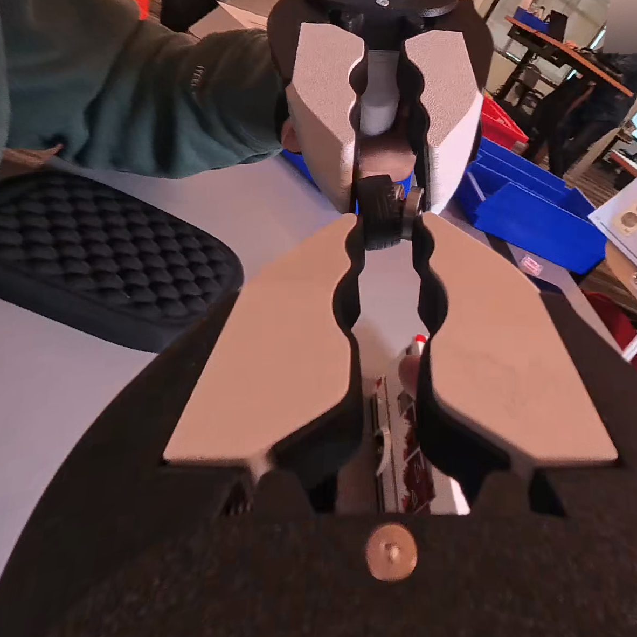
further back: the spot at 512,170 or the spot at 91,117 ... spot at 512,170
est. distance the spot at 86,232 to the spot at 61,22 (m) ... 0.137
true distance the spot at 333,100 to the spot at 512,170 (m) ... 0.816
